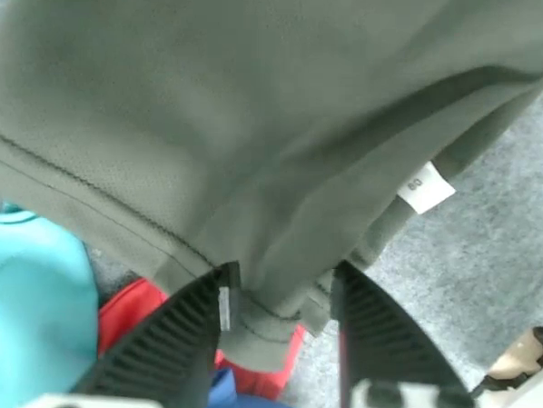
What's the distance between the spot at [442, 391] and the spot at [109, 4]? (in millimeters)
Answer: 136
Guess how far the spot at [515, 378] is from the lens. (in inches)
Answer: 9.1
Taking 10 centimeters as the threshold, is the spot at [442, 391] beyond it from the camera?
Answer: No
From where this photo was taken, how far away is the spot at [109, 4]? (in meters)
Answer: 0.127
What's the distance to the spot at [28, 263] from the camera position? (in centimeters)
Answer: 15.6
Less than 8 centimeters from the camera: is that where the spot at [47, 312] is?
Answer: No
